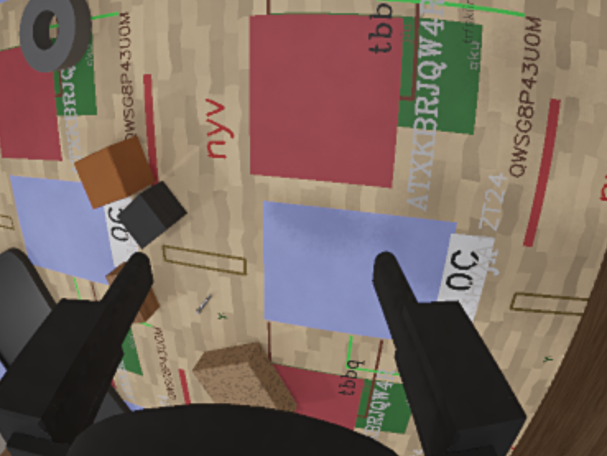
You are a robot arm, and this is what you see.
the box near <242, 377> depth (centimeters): 31.4
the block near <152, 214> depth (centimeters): 26.8
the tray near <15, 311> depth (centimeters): 41.5
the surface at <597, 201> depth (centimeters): 22.4
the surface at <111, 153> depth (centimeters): 25.0
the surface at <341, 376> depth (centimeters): 32.7
